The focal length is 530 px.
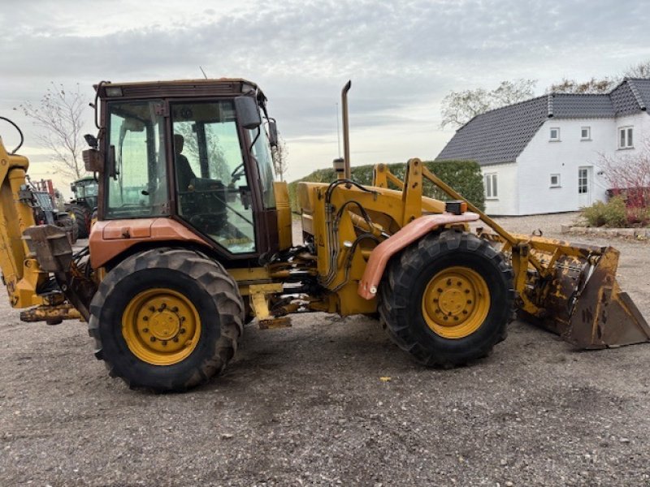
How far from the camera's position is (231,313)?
13.9ft

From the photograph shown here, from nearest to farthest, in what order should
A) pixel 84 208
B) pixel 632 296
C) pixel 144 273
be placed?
pixel 144 273 → pixel 632 296 → pixel 84 208

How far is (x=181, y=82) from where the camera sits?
449 centimetres

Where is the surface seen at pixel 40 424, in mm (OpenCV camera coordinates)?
(-2107, 1338, 3938)

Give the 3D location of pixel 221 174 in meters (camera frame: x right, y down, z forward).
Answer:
(-0.90, -0.60, 4.62)

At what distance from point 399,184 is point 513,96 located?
35189 mm

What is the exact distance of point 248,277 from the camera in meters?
4.86

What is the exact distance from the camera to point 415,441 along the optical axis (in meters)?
3.43

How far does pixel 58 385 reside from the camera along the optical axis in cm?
472

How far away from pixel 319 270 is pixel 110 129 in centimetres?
222

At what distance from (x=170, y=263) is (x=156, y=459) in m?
1.50

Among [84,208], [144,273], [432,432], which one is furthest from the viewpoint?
[84,208]

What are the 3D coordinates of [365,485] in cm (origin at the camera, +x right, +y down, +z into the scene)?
(23, 136, 299)

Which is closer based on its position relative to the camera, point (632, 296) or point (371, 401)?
point (371, 401)

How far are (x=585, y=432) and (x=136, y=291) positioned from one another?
3379 mm

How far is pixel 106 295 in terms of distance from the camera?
4191 mm

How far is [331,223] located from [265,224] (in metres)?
0.64

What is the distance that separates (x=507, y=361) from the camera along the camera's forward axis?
472 centimetres

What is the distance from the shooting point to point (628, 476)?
2.95 metres

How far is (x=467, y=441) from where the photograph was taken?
3.39 meters

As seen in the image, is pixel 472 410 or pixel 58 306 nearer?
pixel 472 410

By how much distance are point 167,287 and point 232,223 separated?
805 millimetres

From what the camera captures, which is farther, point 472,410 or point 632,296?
point 632,296
